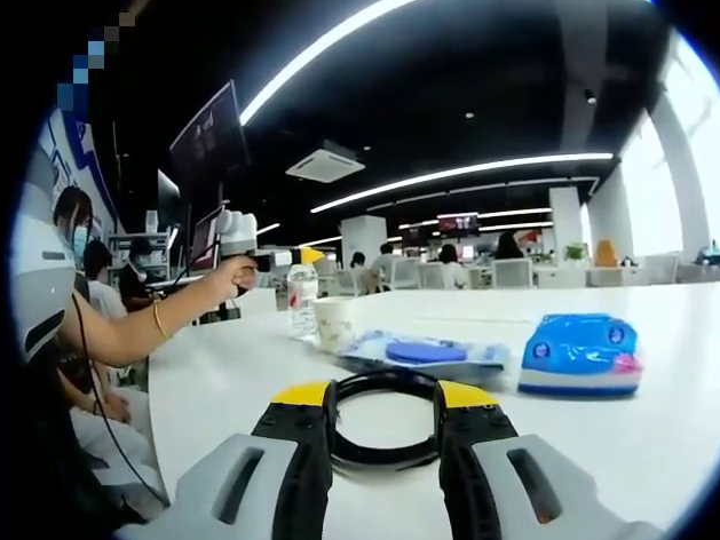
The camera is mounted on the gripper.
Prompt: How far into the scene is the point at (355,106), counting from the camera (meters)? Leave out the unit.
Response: 2.484

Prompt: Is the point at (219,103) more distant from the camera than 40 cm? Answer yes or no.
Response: yes

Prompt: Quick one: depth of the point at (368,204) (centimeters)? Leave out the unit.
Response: 516.3

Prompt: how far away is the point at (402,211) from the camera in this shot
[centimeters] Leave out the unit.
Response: 519.0

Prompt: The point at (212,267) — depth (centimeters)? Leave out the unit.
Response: 74.0

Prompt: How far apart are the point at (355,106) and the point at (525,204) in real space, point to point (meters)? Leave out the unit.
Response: 4.214

